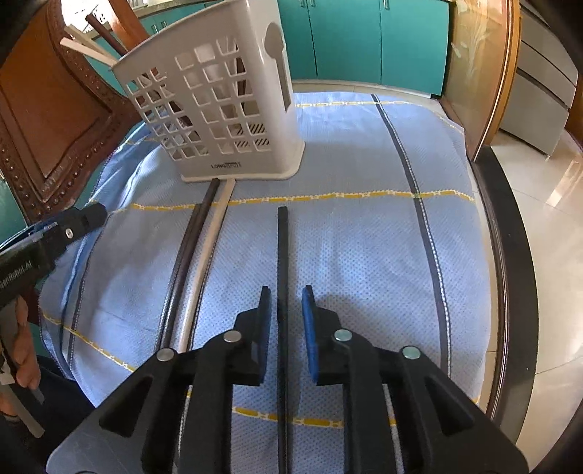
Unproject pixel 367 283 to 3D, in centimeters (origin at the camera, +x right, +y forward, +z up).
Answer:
(4.8, 13.0, -2.8)

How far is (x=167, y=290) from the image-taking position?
0.506 ft

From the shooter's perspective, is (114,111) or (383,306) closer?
(383,306)

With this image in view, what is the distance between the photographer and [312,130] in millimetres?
226

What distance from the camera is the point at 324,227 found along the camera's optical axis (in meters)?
0.159

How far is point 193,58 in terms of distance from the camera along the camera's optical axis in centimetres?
10.3

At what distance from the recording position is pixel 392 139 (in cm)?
19.4

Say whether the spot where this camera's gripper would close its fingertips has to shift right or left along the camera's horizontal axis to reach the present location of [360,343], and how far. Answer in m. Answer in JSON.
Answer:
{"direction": "right", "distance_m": 0.025}

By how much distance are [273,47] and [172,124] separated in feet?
0.348

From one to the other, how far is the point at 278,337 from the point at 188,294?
0.247ft

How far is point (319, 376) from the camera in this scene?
6.5 centimetres

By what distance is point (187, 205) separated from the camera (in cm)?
20.1

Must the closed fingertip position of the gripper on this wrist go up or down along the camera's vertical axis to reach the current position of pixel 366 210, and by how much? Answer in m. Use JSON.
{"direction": "up", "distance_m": 0.056}

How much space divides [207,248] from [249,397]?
0.112 m

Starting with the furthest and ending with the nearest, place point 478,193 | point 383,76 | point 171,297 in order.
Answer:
1. point 383,76
2. point 478,193
3. point 171,297

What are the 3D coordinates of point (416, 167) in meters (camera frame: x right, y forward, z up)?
(0.114, 0.170, 0.061)

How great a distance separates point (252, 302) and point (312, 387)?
6.5 centimetres

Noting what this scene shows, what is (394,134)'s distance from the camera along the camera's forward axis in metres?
0.198

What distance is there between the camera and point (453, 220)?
5.34 inches

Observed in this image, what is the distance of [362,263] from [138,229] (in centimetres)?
21.2

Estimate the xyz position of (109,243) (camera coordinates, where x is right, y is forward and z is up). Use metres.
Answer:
(-0.197, 0.189, -0.007)

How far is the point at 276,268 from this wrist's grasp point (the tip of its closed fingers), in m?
0.027

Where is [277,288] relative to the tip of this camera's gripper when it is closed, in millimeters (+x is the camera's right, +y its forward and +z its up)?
(-8, 11, 3)

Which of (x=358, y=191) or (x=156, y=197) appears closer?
(x=358, y=191)

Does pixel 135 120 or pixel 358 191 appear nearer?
pixel 358 191

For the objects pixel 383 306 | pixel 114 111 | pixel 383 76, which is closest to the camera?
pixel 383 306

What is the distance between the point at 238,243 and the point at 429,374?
0.147 metres
